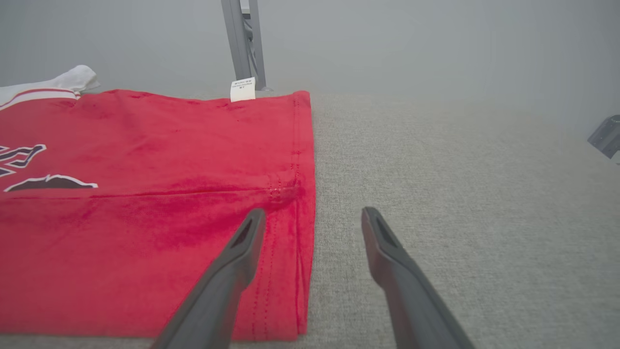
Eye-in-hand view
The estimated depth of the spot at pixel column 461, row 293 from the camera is 0.121 m.
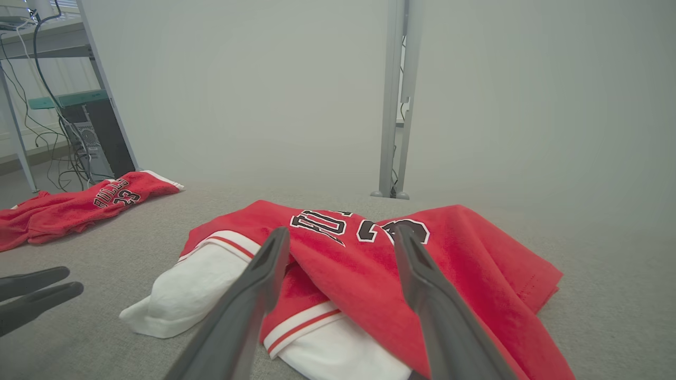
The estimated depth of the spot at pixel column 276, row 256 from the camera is 0.088 m.
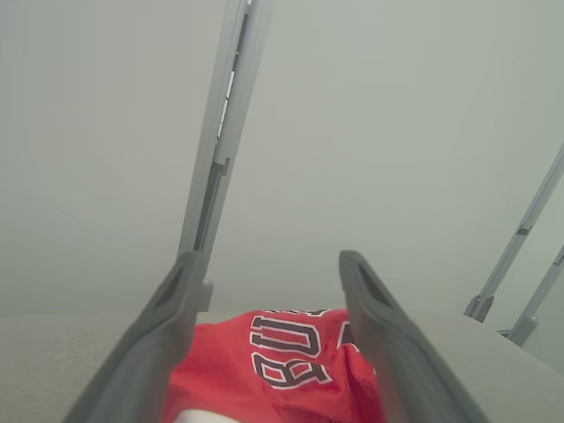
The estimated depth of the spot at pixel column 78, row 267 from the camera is 0.597 m.
